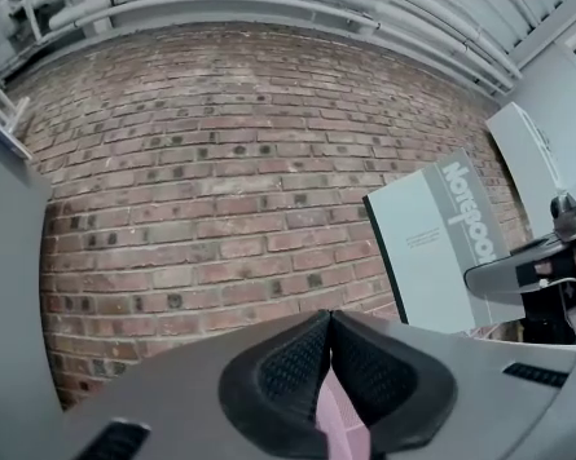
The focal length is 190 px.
**Question:** Determine whether the spot at (396, 260) is positioned at a distance of less than 400 millimeters from the camera. Yes or no?
**Answer:** yes

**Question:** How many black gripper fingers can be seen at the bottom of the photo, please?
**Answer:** Two fingers

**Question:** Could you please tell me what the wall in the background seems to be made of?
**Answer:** The wall seems to be made of reddish bricks with mortar between them.

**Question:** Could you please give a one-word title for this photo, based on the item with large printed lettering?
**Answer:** Notebook

**Question:** In this picture, how far from the camera is the notebook at pixel (444, 243)?
**Answer:** 170 millimeters

